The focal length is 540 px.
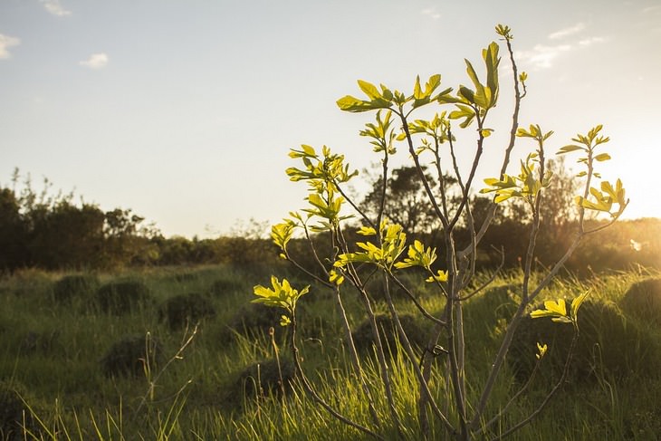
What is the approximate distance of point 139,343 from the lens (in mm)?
5438

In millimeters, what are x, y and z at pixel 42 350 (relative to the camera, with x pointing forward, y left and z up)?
(5945, 3201, -1447)

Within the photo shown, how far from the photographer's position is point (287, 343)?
5668mm

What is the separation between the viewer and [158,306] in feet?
24.8

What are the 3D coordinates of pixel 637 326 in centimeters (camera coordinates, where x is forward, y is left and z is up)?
(389, -223, -77)

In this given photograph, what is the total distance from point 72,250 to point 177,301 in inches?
374

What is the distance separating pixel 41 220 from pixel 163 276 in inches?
244

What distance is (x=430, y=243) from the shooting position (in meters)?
12.9

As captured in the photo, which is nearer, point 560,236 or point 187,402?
point 187,402

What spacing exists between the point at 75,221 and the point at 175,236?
932 centimetres

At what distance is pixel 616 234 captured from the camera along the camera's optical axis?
12.7 meters

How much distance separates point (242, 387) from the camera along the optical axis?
13.8ft

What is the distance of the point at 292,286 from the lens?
24.6ft

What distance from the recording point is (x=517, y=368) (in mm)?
3875

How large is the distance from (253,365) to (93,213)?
12774 mm

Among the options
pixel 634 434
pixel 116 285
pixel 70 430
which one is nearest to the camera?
pixel 634 434

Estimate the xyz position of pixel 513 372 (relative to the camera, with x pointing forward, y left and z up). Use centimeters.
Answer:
(386, -132, -110)

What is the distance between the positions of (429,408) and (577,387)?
1.61 metres

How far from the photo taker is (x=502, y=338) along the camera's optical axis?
14.5ft

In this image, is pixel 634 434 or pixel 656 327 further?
pixel 656 327

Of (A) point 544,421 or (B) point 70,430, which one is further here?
(B) point 70,430

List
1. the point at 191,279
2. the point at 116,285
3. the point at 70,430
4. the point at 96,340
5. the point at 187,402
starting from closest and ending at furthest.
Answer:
the point at 70,430 < the point at 187,402 < the point at 96,340 < the point at 116,285 < the point at 191,279

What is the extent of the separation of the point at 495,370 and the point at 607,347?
97.1 inches
